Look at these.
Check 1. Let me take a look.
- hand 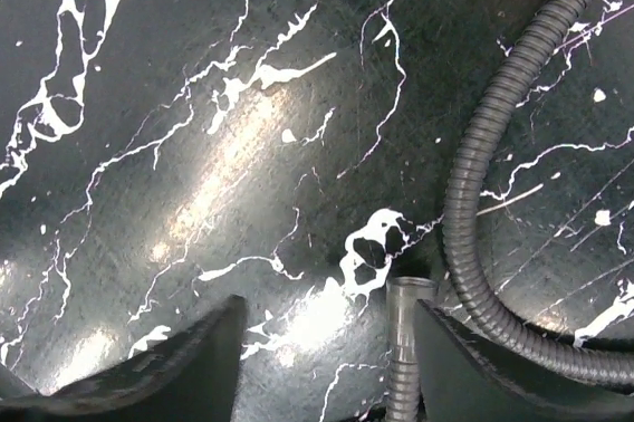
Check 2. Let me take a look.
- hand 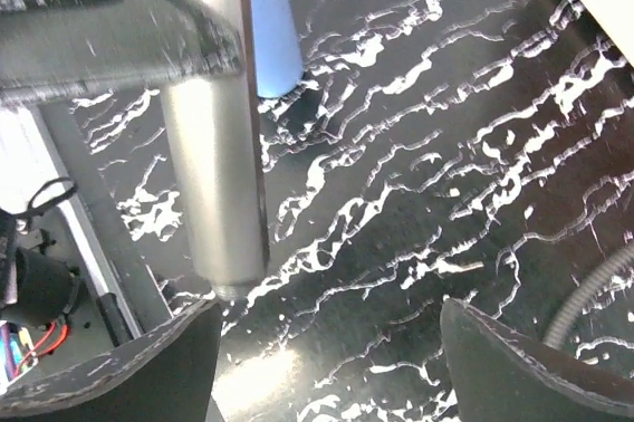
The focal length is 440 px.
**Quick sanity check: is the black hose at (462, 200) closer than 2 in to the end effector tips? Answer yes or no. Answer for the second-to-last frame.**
No.

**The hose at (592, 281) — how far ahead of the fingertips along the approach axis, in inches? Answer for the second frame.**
4.1 in from the fingertips.

